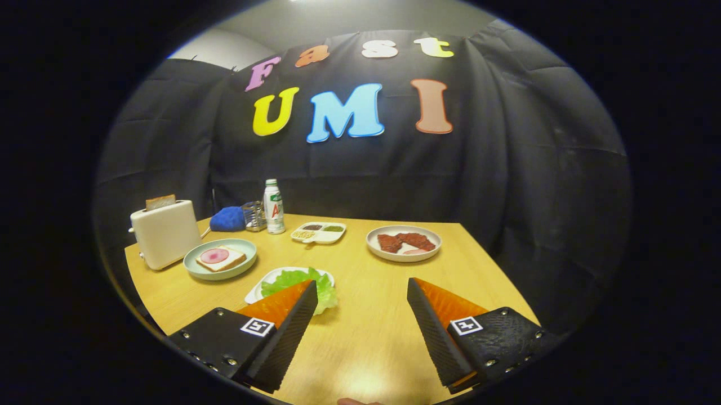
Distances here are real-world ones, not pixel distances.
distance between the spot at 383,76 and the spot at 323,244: 28.9 inches.
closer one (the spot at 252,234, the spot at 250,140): The spot at 252,234.
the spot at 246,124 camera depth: 30.7 inches.
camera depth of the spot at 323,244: 17.0 inches.
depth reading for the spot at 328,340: 6.3 inches.
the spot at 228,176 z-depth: 33.6 inches.
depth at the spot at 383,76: 21.3 inches.
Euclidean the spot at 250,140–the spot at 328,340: 41.2 inches.
